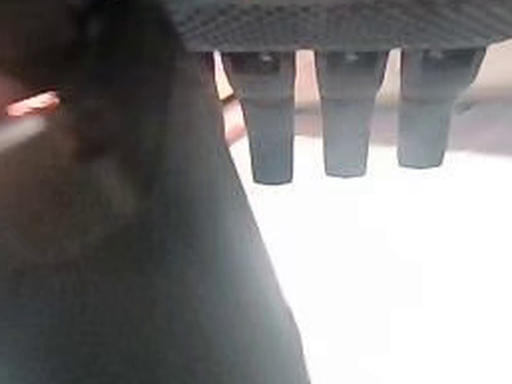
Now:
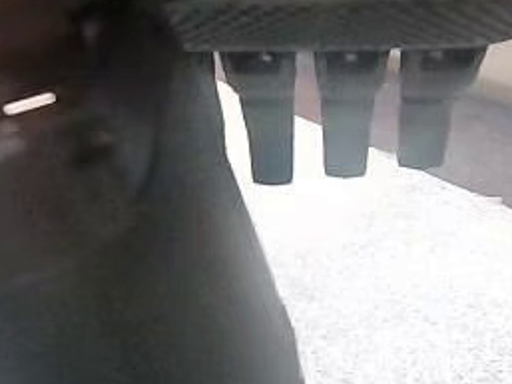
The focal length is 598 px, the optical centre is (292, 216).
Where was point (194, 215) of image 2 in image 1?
on the gripper
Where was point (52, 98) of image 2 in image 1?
moved
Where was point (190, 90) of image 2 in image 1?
on the gripper
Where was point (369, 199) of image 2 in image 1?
out of view
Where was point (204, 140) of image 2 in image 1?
on the gripper
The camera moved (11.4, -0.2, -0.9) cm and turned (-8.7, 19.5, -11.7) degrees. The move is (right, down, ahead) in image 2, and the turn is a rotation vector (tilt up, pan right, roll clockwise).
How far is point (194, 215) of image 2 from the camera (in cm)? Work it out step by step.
Same point in image 1: it moves with the camera, so can't triangulate
Estimated depth ~ 6.1 cm
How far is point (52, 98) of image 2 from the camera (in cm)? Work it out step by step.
Same point in image 1: it moved, so can't triangulate
Estimated depth ~ 5.3 cm
